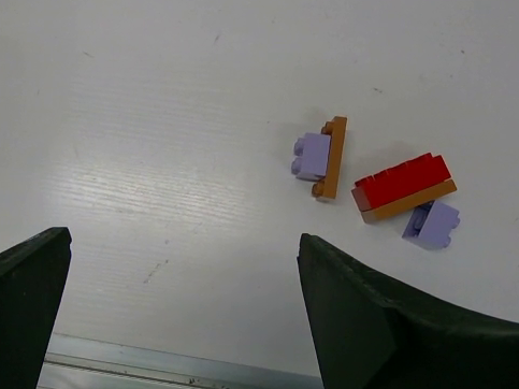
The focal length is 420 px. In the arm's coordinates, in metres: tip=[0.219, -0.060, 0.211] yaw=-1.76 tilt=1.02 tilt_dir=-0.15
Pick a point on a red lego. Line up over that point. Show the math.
Red lego: pixel (407, 178)
Going straight down, the gripper lands at: (206, 246)
Gap right in the picture ≈ 0.151 m
Gap up in the picture ≈ 0.051 m
Picture right, in the arm's axes = (cos(yaw), sin(yaw)) = (cos(-1.76), sin(-1.76)) = (-0.188, -0.982)
Picture up, in the arm's axes = (-sin(yaw), cos(yaw)) = (0.982, -0.188)
Move = gap right × picture right + gap up × picture up = 0.151 × (-0.188, -0.982) + 0.051 × (0.982, -0.188) = (0.022, -0.158) m
New position = tip + move = (0.219, -0.060) + (0.022, -0.158) = (0.241, -0.218) m
Length of the move = √(0.022² + (-0.158)²) = 0.160 m
Lined up before the move (within 0.02 m)? 0.160 ≥ 0.02, so no
